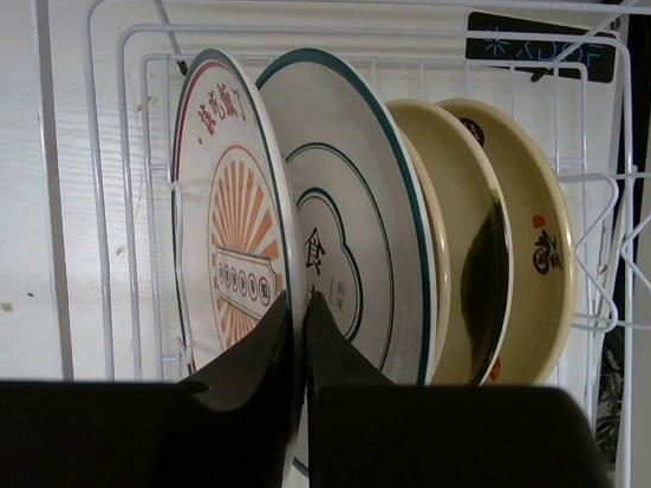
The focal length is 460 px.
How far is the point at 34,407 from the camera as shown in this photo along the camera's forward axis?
33 millimetres

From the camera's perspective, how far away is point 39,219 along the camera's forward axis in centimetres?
27.6

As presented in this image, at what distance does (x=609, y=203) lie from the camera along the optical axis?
0.33 m

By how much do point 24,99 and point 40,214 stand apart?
6.8 centimetres

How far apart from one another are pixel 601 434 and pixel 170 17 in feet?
1.36

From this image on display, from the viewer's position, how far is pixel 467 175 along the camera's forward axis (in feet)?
0.58

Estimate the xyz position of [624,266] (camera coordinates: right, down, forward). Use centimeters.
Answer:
(22.2, 1.7, 34.2)

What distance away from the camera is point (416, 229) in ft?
0.43

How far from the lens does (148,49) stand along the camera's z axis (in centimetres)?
28.0

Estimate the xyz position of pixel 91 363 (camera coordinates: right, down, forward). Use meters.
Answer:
(-0.145, 0.074, 0.283)

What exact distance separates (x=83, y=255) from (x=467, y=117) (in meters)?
0.23

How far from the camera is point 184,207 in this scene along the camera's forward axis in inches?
10.20

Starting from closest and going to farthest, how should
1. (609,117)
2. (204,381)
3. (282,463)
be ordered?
1. (204,381)
2. (282,463)
3. (609,117)

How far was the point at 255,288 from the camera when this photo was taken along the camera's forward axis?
0.600ft

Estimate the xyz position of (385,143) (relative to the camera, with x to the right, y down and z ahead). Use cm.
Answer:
(1.8, -3.0, 14.1)

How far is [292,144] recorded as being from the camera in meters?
0.21

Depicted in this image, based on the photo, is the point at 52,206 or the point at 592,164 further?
the point at 592,164

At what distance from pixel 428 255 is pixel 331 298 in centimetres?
7.5

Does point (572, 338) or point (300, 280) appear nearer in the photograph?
point (300, 280)

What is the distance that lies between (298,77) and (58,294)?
203mm

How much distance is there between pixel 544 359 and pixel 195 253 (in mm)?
181

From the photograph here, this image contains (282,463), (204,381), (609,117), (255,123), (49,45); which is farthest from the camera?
(609,117)

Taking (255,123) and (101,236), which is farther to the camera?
(101,236)
